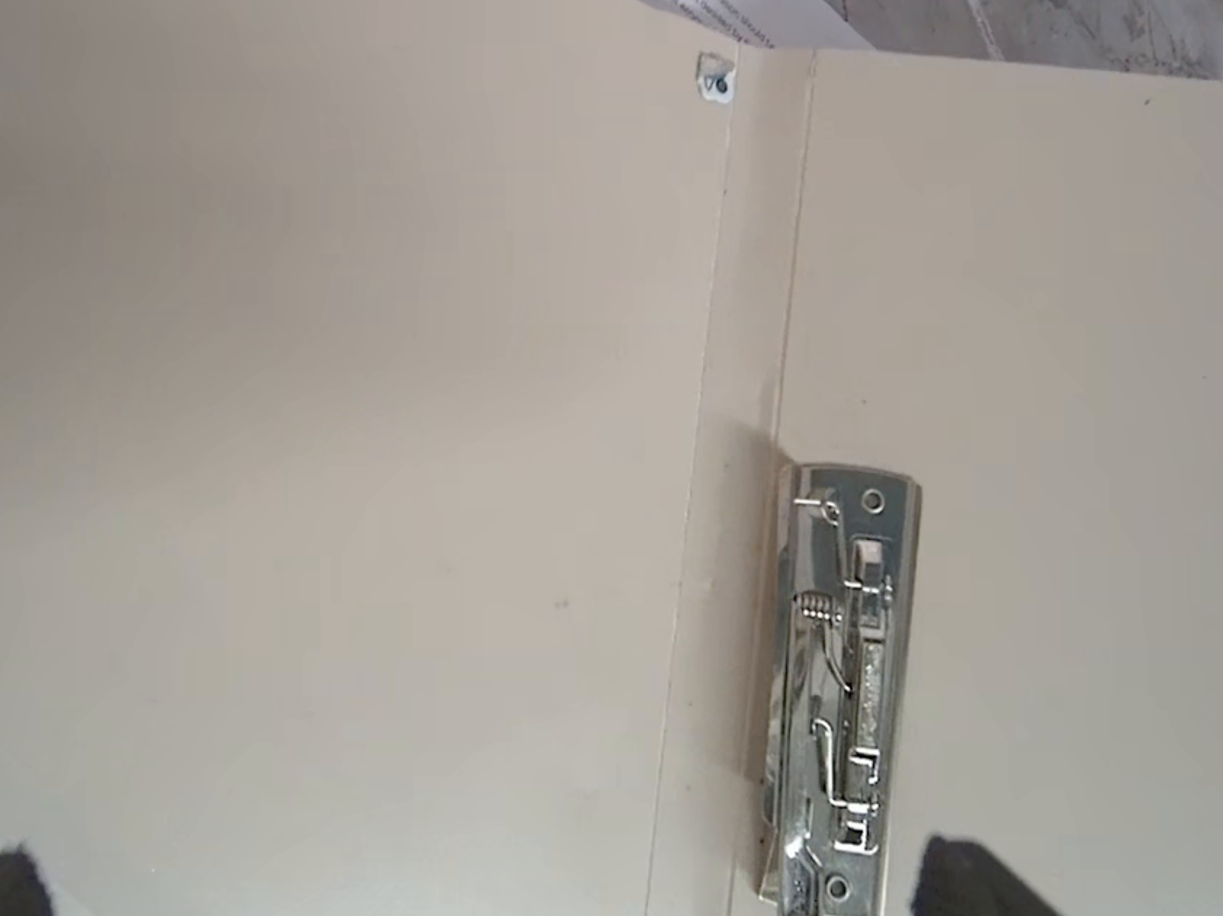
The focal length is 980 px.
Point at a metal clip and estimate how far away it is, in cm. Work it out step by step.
Pixel: (848, 508)
Edge pixels: (772, 692), (895, 702)
Apparent size = √((895 − 772)² + (702 − 692)²) = 123 px
Real size ≈ 2.8 cm
Distance from the camera = focal length × real size / apparent size = 980 × 2.8 / 123 = 22.3 cm
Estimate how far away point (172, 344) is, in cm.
18.9
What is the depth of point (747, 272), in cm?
26.5
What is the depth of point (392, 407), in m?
0.212
